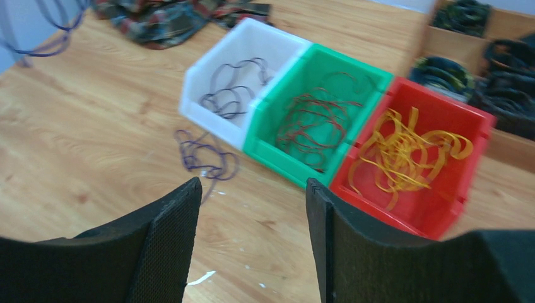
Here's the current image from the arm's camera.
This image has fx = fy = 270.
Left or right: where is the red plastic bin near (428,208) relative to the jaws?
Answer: Right
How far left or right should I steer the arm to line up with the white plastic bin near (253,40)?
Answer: Left by 1.4 centimetres
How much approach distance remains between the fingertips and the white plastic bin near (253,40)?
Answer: 34.2 centimetres
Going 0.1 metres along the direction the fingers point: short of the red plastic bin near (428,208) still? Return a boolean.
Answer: False
